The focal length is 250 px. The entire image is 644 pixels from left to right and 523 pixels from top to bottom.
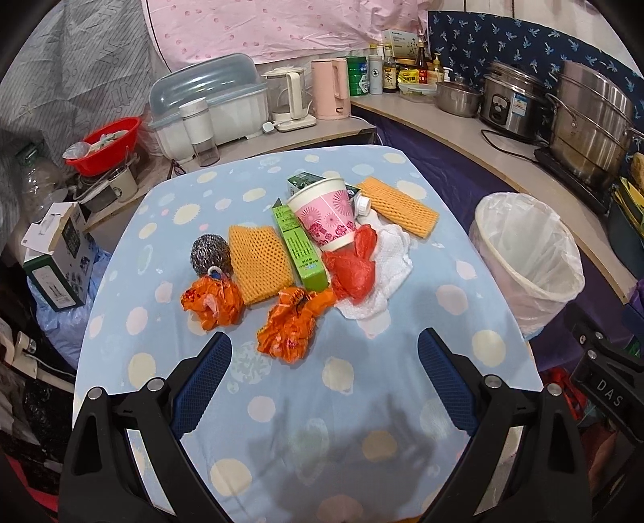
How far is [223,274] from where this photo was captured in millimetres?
278

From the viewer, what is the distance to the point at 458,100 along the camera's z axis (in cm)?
65.9

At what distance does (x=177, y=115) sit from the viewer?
532 mm

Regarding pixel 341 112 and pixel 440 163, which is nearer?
pixel 440 163

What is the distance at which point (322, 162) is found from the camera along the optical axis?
509mm

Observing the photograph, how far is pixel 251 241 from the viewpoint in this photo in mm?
344

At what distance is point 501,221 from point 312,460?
0.529 m

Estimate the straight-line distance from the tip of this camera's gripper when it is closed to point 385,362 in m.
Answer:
0.152

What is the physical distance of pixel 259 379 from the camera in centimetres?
23.9

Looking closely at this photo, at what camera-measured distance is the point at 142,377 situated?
0.754 feet

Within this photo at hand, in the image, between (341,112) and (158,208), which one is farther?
(341,112)

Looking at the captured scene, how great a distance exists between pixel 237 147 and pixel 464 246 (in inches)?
27.97

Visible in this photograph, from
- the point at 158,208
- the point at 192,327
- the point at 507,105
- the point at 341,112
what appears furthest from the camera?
the point at 341,112

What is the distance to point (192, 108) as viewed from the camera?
500mm

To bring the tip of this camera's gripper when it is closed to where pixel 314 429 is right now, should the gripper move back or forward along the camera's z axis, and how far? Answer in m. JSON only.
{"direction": "forward", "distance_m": 0.072}

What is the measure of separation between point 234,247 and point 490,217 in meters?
0.464

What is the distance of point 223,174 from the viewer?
1.725 ft

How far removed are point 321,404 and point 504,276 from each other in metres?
0.301

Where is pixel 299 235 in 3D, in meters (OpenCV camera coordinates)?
(-0.030, -0.034, 0.318)

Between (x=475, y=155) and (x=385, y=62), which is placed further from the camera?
(x=385, y=62)

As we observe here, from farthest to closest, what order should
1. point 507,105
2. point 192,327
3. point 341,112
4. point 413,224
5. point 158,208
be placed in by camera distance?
point 341,112
point 507,105
point 158,208
point 413,224
point 192,327

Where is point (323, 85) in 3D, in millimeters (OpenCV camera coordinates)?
(3, -623, 719)

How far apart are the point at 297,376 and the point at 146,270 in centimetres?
31.3

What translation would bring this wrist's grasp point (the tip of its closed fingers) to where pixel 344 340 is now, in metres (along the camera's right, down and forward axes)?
(0.024, 0.054, 0.134)

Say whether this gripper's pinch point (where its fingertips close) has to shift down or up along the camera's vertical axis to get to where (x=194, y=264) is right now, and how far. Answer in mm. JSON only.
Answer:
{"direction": "up", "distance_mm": 30}

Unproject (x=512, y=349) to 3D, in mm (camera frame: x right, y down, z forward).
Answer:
(246, 114, 236)

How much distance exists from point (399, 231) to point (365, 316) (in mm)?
131
